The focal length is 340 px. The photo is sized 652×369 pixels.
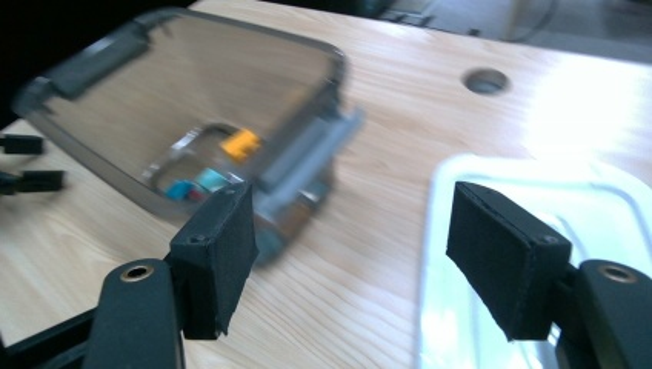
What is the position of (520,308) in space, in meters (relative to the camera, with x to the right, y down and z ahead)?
(0.042, 0.027, 0.071)

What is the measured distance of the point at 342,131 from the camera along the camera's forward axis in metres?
0.204

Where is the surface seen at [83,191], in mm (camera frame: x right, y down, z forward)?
(-269, 8, 370)

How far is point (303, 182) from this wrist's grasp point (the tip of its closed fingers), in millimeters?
79

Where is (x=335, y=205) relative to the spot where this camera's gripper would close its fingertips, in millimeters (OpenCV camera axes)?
(1, 13, 197)

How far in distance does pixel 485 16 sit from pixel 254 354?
1.905m

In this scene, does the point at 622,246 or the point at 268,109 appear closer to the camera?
the point at 622,246

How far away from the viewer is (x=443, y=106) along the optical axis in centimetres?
36.7

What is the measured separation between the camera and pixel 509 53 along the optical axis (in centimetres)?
40.7

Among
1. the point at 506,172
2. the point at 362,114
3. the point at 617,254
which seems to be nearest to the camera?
the point at 362,114

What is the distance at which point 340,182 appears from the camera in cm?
32.5

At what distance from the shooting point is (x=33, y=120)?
0.778 ft

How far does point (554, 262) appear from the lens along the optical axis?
67mm

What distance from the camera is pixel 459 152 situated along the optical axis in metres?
0.325

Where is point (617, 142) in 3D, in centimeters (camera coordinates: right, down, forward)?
(26.8, -3.9, 30.5)

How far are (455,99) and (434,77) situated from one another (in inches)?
1.83

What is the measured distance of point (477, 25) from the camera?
161.2cm

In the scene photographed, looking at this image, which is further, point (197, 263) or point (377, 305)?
point (377, 305)

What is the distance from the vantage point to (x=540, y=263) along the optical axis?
0.220ft

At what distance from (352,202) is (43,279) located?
0.970 feet

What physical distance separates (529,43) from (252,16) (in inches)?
53.50

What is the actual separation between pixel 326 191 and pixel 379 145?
0.275 feet

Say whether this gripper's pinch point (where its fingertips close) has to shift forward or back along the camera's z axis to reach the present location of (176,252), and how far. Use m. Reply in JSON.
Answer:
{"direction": "back", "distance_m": 0.044}

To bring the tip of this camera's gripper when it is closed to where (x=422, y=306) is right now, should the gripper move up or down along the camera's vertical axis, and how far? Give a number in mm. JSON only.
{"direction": "down", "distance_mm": 80}

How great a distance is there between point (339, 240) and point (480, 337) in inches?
4.91

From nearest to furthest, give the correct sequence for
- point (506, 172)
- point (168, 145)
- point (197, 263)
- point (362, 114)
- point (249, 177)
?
1. point (197, 263)
2. point (249, 177)
3. point (362, 114)
4. point (506, 172)
5. point (168, 145)

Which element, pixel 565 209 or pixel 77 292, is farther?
pixel 77 292
